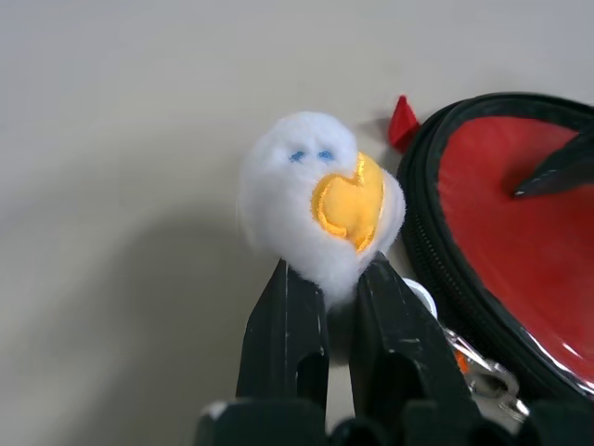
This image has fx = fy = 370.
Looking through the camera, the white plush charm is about 2.9 inches away.
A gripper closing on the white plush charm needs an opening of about 1.5 inches.
